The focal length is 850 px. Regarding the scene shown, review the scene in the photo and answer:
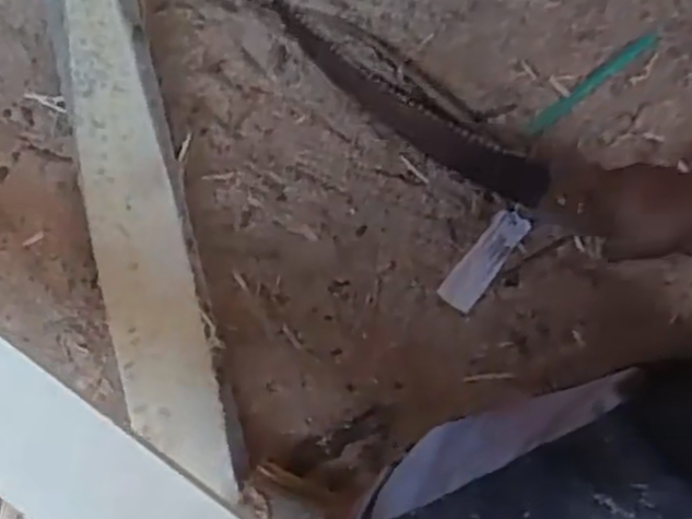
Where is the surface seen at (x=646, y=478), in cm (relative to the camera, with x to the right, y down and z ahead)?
(18.6, 13.6, 54.2)

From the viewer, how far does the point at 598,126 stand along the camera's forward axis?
86.9 cm

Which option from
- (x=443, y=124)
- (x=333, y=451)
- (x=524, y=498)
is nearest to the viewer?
(x=524, y=498)

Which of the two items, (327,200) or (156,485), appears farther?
(327,200)

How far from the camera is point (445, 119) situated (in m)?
0.848

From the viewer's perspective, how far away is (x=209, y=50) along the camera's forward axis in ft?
2.809

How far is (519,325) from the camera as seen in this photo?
80.3 cm

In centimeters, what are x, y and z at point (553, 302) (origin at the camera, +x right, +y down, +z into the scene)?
(19.3, 4.0, 80.9)

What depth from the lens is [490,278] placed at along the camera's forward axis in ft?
2.684

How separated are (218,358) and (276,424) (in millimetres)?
79

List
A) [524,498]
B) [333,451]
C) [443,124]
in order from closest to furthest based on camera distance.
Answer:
1. [524,498]
2. [333,451]
3. [443,124]

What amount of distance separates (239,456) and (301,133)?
318 mm

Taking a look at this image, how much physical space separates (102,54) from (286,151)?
0.658ft

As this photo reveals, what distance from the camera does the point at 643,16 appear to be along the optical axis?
89.6 centimetres

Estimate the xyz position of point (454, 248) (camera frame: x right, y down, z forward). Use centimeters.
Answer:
(10.3, -1.0, 82.8)

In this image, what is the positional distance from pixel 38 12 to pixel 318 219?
361mm

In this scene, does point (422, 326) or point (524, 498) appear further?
point (422, 326)

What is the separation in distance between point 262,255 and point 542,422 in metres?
0.318

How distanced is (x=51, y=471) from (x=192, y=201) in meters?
0.299

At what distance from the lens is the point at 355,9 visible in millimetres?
876

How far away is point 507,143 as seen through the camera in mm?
857

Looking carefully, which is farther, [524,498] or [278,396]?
[278,396]

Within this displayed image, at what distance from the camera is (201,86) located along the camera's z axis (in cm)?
84.3
